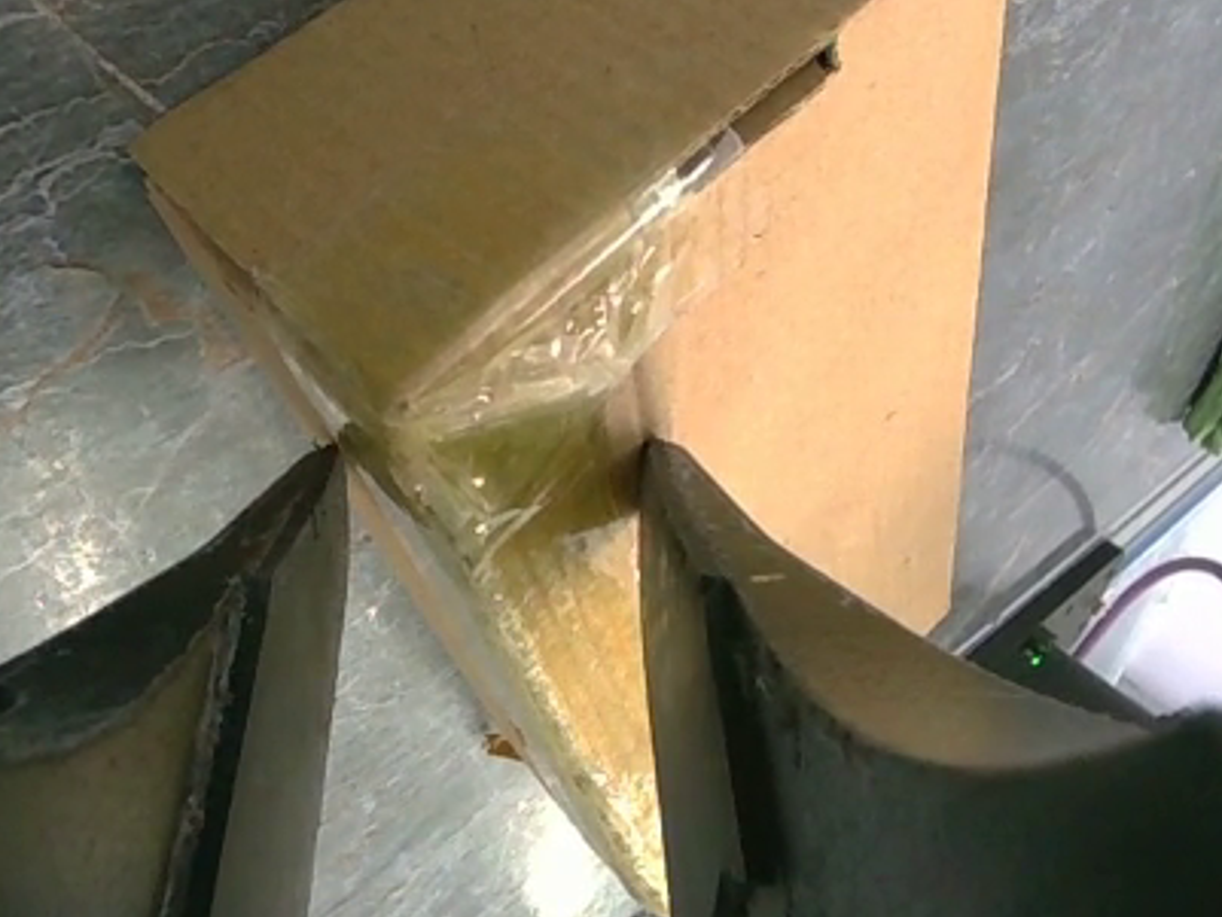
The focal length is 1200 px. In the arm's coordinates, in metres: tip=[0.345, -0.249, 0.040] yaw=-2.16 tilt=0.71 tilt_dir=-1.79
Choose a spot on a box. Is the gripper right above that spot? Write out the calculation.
Box: at (623, 169)
Spot straight below the gripper: (484, 472)
Gap right in the image: about 0.006 m
Gap up in the image: about 0.047 m
Image right, in the arm's axes = (cos(yaw), sin(yaw)) = (cos(-2.16), sin(-2.16)) = (-0.556, -0.831)
Image up, in the arm's axes = (-sin(yaw), cos(yaw)) = (0.831, -0.556)
Move = gap right * image right + gap up * image up = 0.006 * (-0.556, -0.831) + 0.047 * (0.831, -0.556) = (0.036, -0.031) m
Target = tip + move = (0.345, -0.249) + (0.036, -0.031) = (0.381, -0.280) m
Length of the move = sqrt(0.036^2 + (-0.031)^2) = 0.048 m
Lined up (within 0.02 m)? 0.048 >= 0.02, so no
